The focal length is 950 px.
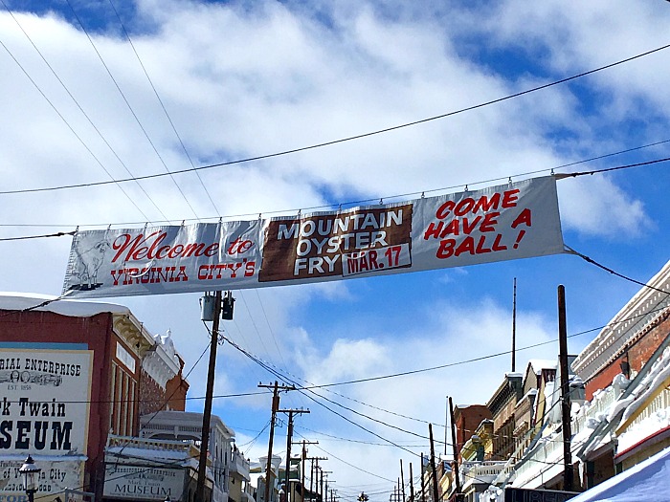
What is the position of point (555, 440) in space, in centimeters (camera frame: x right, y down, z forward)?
(646, 555, 2770)

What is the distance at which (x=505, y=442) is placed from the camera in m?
50.9

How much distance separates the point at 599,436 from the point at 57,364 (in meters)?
17.9

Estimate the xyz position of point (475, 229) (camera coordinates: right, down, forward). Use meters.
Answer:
(1.90, -0.29, 12.82)

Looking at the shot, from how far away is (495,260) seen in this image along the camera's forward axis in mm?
12648

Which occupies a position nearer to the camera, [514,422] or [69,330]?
[69,330]

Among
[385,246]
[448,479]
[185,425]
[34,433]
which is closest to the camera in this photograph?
[385,246]

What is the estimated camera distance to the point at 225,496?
142 feet

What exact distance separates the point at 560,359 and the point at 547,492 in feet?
37.4

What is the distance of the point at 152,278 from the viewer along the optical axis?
14.5 metres

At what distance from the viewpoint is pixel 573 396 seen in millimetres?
30828

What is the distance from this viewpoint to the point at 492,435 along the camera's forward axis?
5225 centimetres

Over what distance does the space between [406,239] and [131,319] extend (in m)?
21.3

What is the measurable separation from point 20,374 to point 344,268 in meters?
20.9

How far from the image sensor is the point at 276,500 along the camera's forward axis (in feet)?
244

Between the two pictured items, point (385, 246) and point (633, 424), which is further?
point (633, 424)

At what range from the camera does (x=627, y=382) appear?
69.1ft

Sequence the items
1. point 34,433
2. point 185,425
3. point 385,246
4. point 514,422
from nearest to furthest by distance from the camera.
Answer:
point 385,246, point 34,433, point 185,425, point 514,422

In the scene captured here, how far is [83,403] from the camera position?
3122 cm

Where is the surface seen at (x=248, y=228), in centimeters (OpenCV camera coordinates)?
(-130, -35, 1424)

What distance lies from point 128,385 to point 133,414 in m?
1.51

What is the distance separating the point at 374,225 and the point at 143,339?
921 inches

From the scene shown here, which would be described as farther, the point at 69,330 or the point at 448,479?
the point at 448,479
